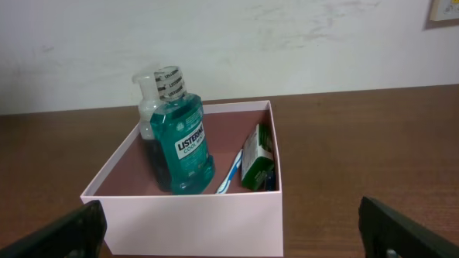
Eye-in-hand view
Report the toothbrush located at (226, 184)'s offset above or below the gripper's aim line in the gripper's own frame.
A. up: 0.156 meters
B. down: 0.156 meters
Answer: B
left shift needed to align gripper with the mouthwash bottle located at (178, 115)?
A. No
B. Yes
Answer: B
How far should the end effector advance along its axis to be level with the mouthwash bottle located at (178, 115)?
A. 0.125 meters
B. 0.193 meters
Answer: B
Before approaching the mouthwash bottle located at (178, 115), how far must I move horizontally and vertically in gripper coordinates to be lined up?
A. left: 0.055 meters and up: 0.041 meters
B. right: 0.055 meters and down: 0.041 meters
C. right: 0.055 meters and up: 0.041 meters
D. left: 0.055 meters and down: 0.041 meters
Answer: D
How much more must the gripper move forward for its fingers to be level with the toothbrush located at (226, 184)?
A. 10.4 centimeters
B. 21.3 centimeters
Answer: B
